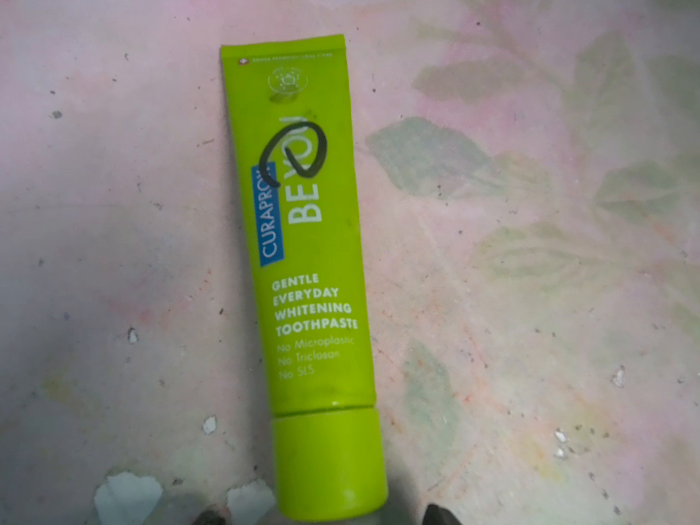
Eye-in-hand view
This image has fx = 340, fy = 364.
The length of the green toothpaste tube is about 13 centimetres.
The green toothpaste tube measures 3 centimetres across.
